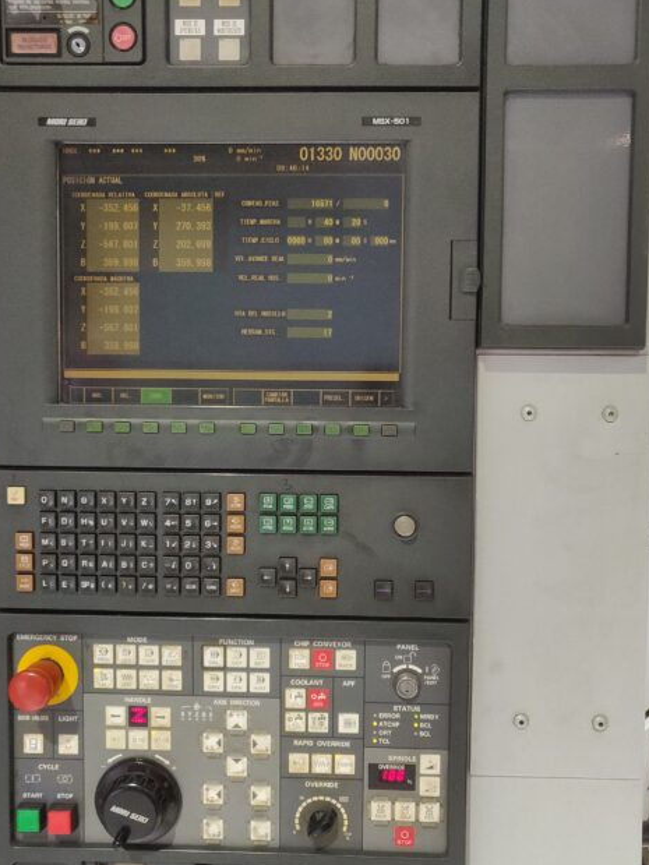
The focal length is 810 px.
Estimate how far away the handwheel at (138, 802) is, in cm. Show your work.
Edges: (138, 757), (138, 845)
Real size ~ 7.3 cm
Apparent size = 845 - 757 = 88 px
Distance = focal length * real size / apparent size = 810 * 7.3 / 88 = 67.2 cm
